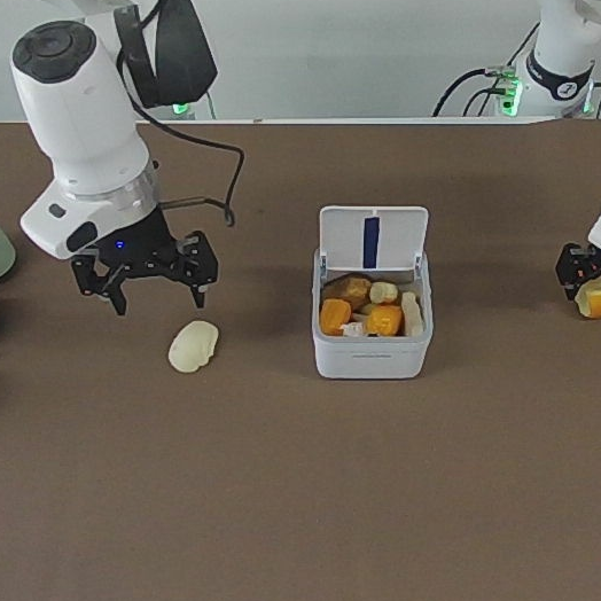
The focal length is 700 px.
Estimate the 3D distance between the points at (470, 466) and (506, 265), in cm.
32.3
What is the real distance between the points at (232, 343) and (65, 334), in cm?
23.3
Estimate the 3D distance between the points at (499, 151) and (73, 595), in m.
0.901
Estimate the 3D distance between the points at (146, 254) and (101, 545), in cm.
35.4
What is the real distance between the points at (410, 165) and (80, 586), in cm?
77.0
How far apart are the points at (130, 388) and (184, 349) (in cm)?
8.8
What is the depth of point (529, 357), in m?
0.977
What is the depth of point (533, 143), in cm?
122.1
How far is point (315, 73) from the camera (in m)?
1.955
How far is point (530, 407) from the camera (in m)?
0.935
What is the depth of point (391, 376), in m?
0.949
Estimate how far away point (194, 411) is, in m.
0.921
